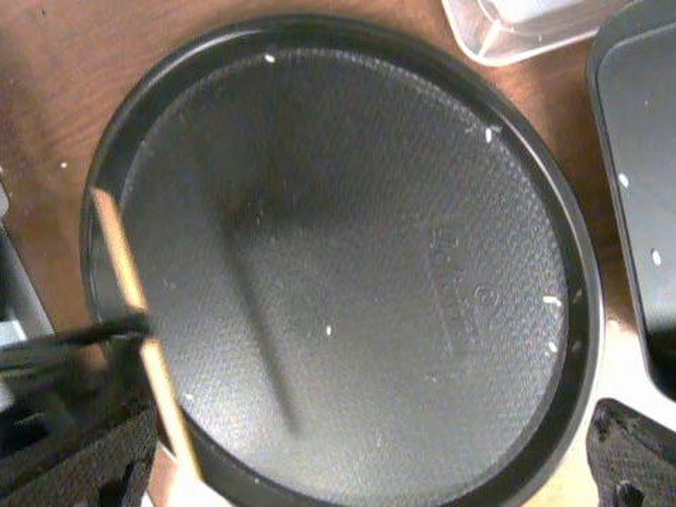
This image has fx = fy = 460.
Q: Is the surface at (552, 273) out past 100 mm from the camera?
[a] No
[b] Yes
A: [b] Yes
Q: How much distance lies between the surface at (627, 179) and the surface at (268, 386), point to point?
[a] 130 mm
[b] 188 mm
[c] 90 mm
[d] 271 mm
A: [d] 271 mm
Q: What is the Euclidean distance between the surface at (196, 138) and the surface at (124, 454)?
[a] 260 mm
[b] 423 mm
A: [a] 260 mm
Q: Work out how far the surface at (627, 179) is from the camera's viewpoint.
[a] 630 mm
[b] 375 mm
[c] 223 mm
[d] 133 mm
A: [c] 223 mm
